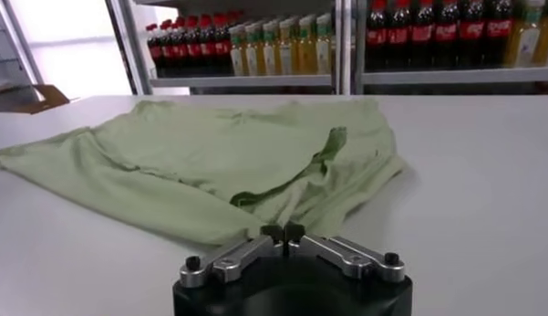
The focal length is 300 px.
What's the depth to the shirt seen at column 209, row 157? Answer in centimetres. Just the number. 42.6
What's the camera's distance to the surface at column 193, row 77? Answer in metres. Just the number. 1.348
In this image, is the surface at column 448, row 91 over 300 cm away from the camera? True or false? false
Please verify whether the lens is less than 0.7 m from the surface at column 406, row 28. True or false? false
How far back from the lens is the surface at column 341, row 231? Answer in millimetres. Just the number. 272
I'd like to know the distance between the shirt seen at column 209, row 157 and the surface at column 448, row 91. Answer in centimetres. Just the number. 112.1
